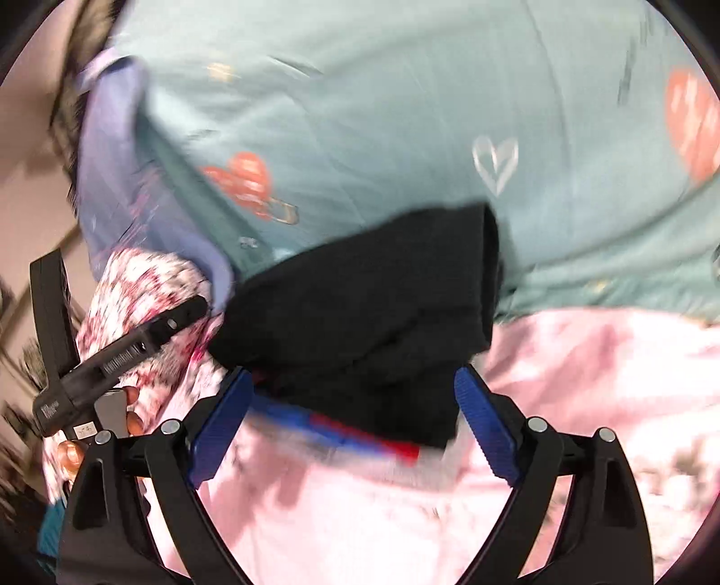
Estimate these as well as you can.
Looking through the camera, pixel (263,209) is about 42.5 cm away.
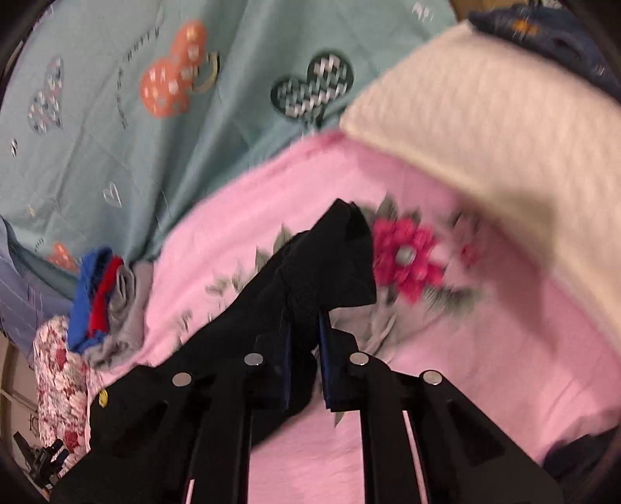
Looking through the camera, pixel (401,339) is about 16.0 cm away.
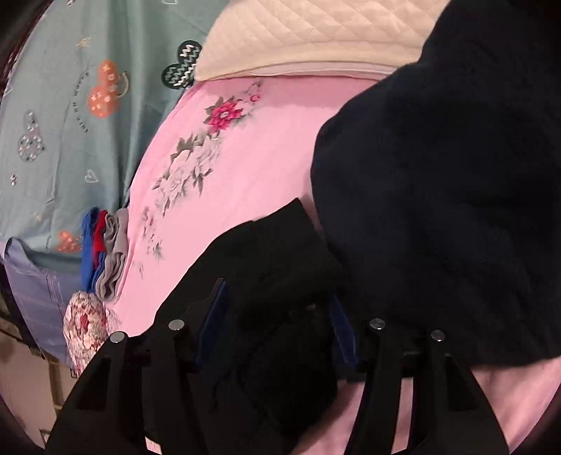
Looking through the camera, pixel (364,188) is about 10.6 cm away.
